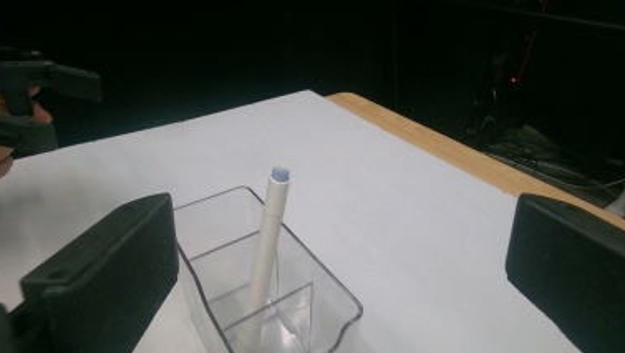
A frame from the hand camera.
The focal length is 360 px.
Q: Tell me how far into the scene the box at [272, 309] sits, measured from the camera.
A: 19.8 cm
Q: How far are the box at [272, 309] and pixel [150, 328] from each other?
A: 13.2 cm
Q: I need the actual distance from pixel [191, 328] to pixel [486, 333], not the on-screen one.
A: 23.1 cm
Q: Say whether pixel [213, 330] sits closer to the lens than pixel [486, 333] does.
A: yep
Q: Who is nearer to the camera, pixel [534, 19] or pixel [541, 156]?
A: pixel [534, 19]
